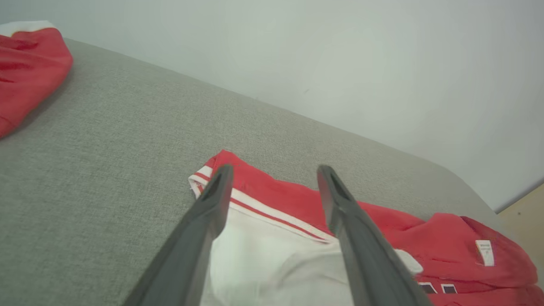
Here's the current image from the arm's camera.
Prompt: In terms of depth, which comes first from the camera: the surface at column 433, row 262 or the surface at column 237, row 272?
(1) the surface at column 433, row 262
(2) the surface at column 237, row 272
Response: 2

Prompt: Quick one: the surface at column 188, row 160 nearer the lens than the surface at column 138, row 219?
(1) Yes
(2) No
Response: 2

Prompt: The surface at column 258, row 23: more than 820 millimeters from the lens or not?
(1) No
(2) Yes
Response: 1

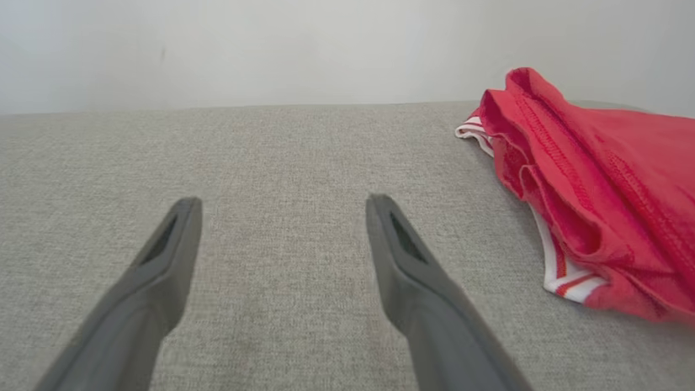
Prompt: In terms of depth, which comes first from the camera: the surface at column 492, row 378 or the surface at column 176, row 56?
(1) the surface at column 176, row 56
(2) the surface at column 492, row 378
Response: 2

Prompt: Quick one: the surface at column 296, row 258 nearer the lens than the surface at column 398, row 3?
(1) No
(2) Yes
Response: 2

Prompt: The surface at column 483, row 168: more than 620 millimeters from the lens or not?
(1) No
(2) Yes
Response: 1

